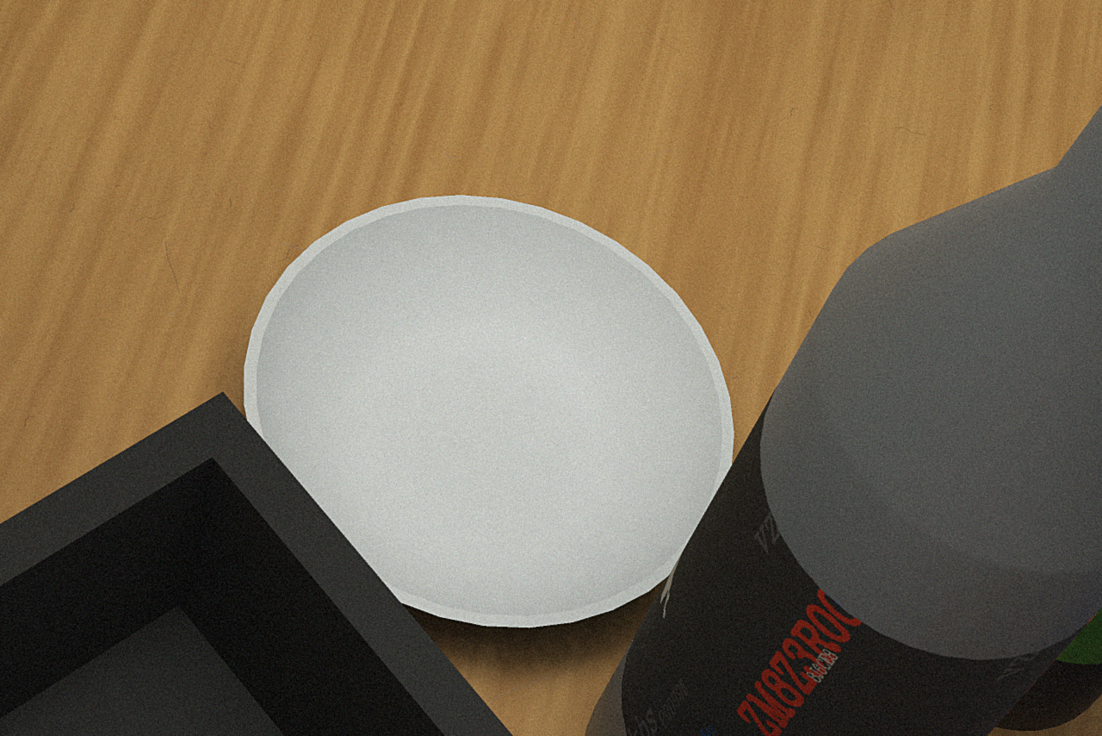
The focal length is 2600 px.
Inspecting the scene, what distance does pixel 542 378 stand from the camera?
2.219 feet

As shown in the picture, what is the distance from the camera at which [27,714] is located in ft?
1.96

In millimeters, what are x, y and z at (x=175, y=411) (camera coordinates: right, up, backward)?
(-94, -11, -652)

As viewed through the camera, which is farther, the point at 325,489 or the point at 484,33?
the point at 484,33

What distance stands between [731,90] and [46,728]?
27.7cm

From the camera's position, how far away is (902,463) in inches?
17.95

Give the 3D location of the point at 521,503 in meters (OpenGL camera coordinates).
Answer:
(-0.007, -0.034, -0.655)

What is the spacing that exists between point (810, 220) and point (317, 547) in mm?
227

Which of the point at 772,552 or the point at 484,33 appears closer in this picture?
the point at 772,552

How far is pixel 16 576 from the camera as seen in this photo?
0.54m

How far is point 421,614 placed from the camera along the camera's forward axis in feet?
2.09

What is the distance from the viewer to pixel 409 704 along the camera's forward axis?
545mm

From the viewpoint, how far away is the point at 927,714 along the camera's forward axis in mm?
510

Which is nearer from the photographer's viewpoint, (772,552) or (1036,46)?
(772,552)

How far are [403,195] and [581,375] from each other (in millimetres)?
72

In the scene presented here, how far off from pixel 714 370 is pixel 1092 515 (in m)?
0.21

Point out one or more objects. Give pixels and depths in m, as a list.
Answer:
- bowl (492,407): 0.668 m

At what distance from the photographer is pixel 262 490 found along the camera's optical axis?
56.0cm
